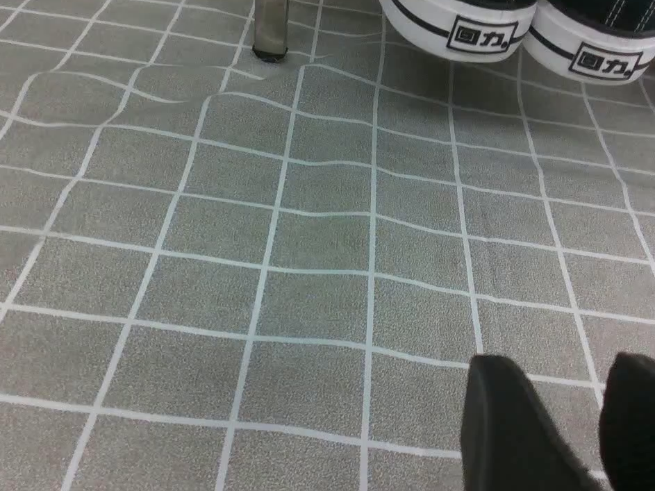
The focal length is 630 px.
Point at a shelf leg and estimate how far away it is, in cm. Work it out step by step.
Location: (271, 26)
Edge pixels: (253, 25), (288, 27)
Apparent size = sqrt((288 - 253)^2 + (27 - 25)^2) = 35 px
Real size: about 2.3 cm
Depth = focal length * real size / apparent size = 630 * 2.3 / 35 = 41.4 cm
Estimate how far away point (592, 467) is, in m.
0.241
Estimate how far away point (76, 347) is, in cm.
25.0
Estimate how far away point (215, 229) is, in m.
0.303
